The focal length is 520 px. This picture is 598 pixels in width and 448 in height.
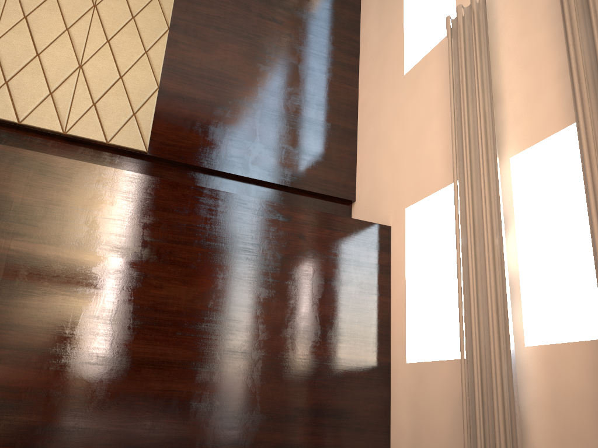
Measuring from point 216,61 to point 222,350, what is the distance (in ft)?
8.46

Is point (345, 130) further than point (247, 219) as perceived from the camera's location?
Yes

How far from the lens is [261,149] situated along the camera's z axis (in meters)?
4.47

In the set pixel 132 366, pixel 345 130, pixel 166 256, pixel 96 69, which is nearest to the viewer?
pixel 132 366

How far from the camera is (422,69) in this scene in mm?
4047

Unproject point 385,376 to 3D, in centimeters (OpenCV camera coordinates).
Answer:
(61, 108, 366)

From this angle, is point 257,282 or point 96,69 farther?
point 96,69

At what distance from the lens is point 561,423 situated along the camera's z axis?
2.35 metres

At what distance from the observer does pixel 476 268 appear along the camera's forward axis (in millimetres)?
2947

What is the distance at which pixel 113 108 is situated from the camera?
4.02 metres

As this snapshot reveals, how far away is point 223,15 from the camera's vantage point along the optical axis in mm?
4715

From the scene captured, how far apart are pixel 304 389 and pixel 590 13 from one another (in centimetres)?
267

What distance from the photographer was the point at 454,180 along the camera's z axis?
3240 millimetres

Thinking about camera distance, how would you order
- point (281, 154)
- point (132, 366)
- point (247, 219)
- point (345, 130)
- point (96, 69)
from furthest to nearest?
1. point (345, 130)
2. point (281, 154)
3. point (96, 69)
4. point (247, 219)
5. point (132, 366)

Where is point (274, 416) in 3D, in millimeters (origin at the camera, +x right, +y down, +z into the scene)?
(-153, 1219, 3280)

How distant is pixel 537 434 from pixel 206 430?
1.82 metres

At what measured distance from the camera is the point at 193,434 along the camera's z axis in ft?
10.0

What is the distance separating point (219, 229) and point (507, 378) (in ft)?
6.42

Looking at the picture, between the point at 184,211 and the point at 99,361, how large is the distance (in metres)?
1.06

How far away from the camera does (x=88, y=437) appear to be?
9.34ft

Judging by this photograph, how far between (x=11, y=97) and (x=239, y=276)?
84.0 inches

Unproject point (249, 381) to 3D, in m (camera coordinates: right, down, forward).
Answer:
(-0.31, 1.00, 3.28)

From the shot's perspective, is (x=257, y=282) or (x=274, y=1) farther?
(x=274, y=1)
